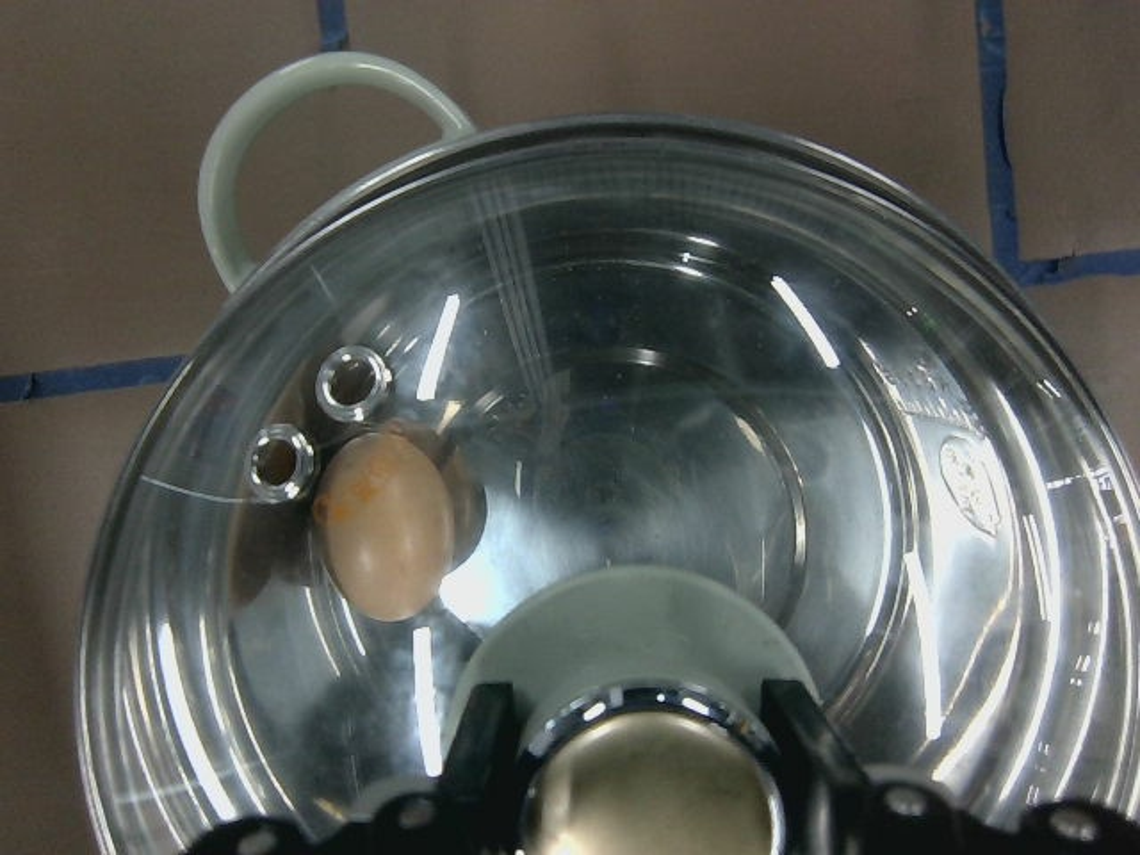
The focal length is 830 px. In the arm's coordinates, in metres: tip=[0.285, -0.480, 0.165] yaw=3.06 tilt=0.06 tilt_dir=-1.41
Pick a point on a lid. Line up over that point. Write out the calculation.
Lid: pixel (861, 464)
Going straight down, the gripper lands at: (634, 725)
Offset right in the picture ~ 0.081 m
Offset up in the picture ~ 0.039 m
Picture right, in the arm's axes = (cos(yaw), sin(yaw)) = (cos(3.06), sin(3.06)) = (-0.997, 0.082)
Picture up, in the arm's axes = (-sin(yaw), cos(yaw)) = (-0.082, -0.997)
Move = offset right * picture right + offset up * picture up = 0.081 * (-0.997, 0.082) + 0.039 * (-0.082, -0.997) = (-0.084, -0.032) m
Target = tip + move = (0.285, -0.480) + (-0.084, -0.032) = (0.201, -0.512) m
Distance to move = sqrt((-0.084)**2 + (-0.032)**2) = 0.090 m
Lined up to begin with (within 0.02 m)? 0.090 >= 0.02, so no
